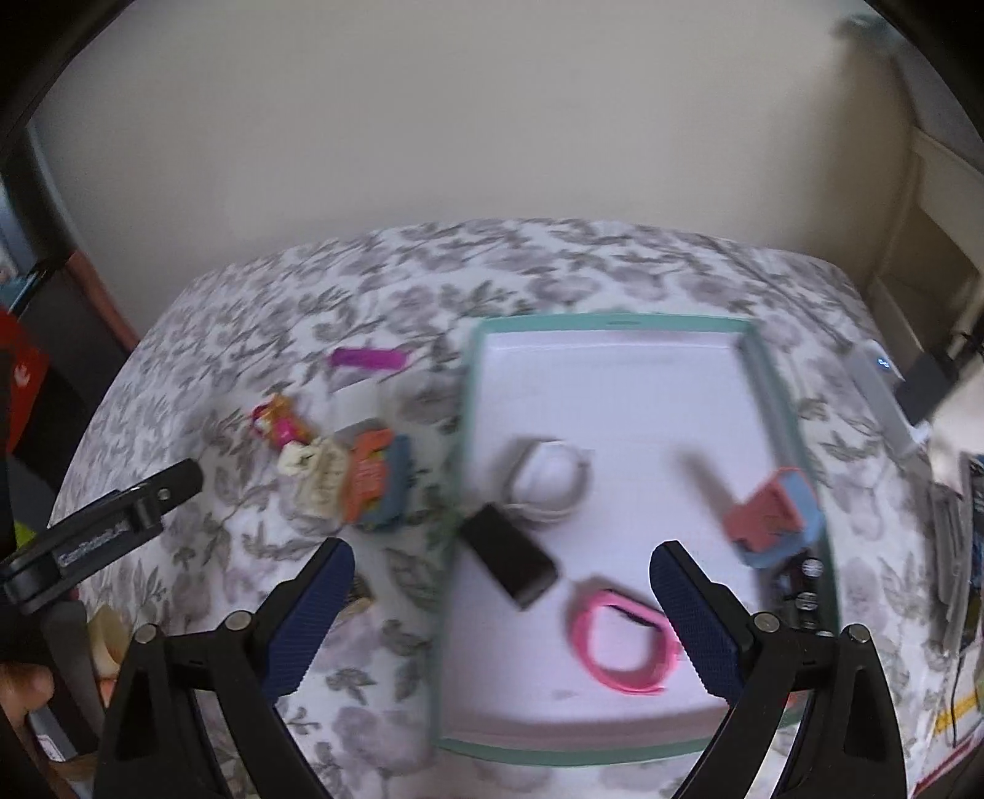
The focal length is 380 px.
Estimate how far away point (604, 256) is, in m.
0.368
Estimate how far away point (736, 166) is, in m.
0.308
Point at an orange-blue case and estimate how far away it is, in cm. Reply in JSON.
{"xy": [378, 483], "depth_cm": 23.6}
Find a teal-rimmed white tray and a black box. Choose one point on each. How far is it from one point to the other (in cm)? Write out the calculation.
Teal-rimmed white tray: pixel (781, 393), depth ≈ 21.8 cm
Black box: pixel (510, 553), depth ≈ 17.8 cm
Gap in the image plane ≈ 21.8 cm
Depth gap = 21.8 - 17.8 = 4.0 cm
Distance = √(gap in the image plane² + depth gap²) = √(21.8² + 4.0²) = 22.2 cm
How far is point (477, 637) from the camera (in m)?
0.192
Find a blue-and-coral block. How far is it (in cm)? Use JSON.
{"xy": [775, 516], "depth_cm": 14.9}
